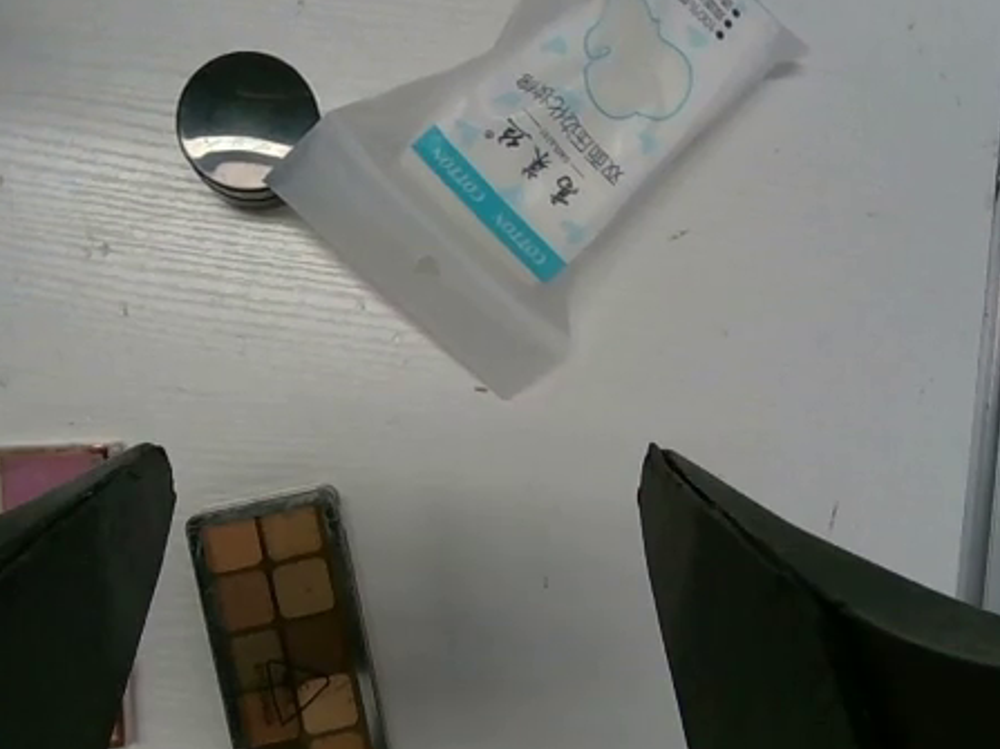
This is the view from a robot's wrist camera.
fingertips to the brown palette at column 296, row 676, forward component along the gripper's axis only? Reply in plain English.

Roughly 28 mm ahead of the tips.

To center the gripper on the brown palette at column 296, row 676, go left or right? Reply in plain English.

Left.

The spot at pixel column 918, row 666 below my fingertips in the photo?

Yes.

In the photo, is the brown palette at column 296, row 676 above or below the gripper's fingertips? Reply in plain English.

The brown palette at column 296, row 676 appears below the gripper's fingertips in the photo.

